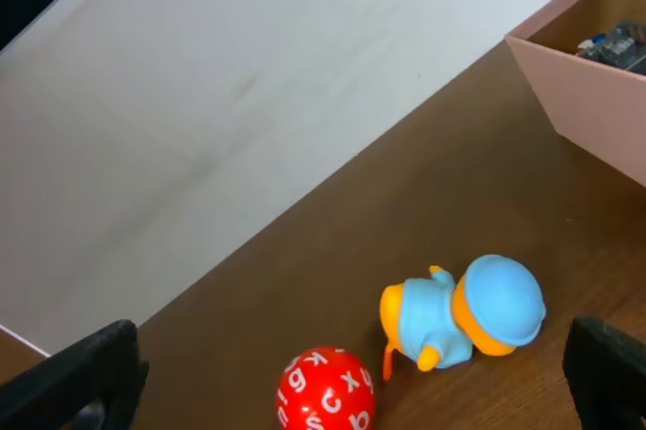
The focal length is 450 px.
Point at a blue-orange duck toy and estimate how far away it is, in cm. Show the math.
Pixel: (444, 315)
Endpoints: (384, 328), (540, 295)
Size in the image = √((540 - 384)² + (328 - 295)²) = 159 px
True size ≈ 10.1 cm
Depth = focal length · true size / size in the image = 450 · 10.1 / 159 = 28.6 cm
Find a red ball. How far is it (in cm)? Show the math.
Pixel: (325, 400)
Endpoints: (279, 388), (372, 388)
Size in the image = 372 - 279 = 93 px
True size ≈ 5.8 cm
Depth = focal length · true size / size in the image = 450 · 5.8 / 93 = 28.1 cm
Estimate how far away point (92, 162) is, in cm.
58.4
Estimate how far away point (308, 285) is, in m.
0.471
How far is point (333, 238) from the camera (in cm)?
50.7
